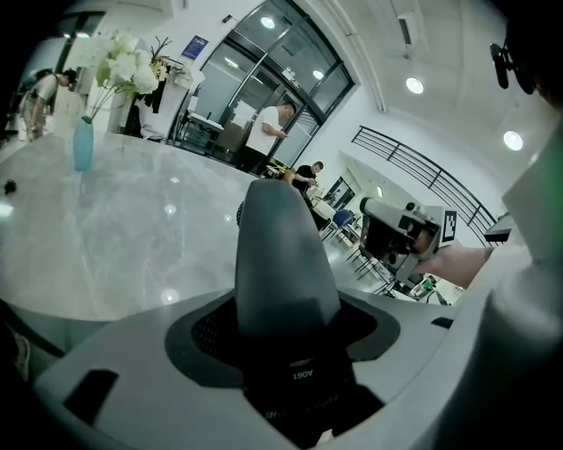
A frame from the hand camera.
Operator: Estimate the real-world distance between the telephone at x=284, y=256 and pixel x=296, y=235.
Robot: 1.9 cm
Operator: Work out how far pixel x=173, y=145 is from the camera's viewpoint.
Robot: 177.5 cm
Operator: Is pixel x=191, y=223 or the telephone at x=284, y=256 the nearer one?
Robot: the telephone at x=284, y=256
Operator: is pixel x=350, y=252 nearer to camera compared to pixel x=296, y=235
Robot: no
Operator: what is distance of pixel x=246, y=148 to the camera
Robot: 149.5 cm
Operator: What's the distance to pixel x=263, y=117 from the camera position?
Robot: 127.8 cm
